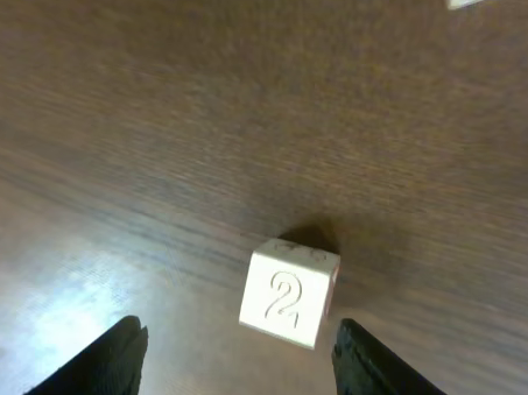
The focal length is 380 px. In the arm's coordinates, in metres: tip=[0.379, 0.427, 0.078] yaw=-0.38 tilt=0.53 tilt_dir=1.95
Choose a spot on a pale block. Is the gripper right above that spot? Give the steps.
Pale block: pixel (293, 270)
Spot straight below the gripper: (287, 285)
Gap right in the picture ≈ 0.002 m
Gap up in the picture ≈ 0.006 m
Picture right, in the arm's axes = (cos(yaw), sin(yaw)) = (cos(-0.38), sin(-0.38)) = (0.929, -0.371)
Picture up, in the arm's axes = (-sin(yaw), cos(yaw)) = (0.371, 0.929)
Move = gap right * picture right + gap up * picture up = 0.002 * (0.929, -0.371) + 0.006 * (0.371, 0.929) = (0.004, 0.005) m
Target = tip + move = (0.379, 0.427) + (0.004, 0.005) = (0.383, 0.432) m
Distance to move = sqrt(0.004^2 + 0.005^2) = 0.006 m
Lined up (within 0.02 m)? 0.006 < 0.02, so yes
